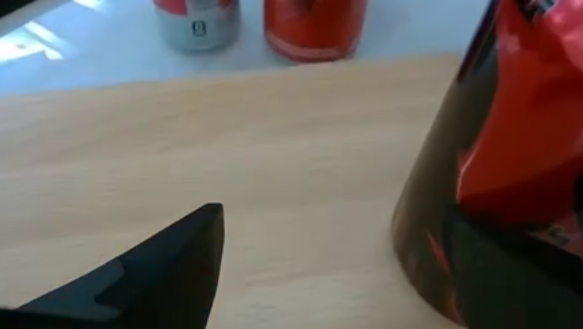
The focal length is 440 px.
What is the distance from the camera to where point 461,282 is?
0.098m

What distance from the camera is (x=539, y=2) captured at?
7.3 cm

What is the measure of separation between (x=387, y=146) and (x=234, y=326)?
0.099m

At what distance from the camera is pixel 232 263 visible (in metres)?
0.158

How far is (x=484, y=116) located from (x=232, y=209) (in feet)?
0.347

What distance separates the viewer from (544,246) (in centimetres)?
8.0

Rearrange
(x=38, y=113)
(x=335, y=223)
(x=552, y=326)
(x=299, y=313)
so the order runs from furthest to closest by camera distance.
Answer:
(x=38, y=113)
(x=335, y=223)
(x=299, y=313)
(x=552, y=326)

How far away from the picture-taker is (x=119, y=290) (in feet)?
0.211

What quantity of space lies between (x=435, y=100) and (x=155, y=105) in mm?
134

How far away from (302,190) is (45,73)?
0.196 meters

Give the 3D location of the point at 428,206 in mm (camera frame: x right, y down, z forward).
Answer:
(39, 12, 123)

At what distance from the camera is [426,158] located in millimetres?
123

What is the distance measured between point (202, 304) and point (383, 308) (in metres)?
0.082

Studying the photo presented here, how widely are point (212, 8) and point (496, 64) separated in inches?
8.30

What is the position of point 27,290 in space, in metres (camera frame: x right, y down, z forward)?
(-0.089, 0.042, 0.147)

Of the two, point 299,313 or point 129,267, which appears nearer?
point 129,267

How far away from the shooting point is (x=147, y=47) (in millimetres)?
289

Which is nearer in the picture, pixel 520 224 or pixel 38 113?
pixel 520 224

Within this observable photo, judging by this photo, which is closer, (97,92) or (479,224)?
(479,224)

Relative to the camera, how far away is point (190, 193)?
0.174m

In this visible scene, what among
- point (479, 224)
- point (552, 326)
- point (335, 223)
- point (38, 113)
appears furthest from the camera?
point (38, 113)

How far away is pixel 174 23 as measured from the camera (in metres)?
0.267

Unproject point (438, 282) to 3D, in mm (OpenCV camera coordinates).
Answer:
(46, 37, 138)
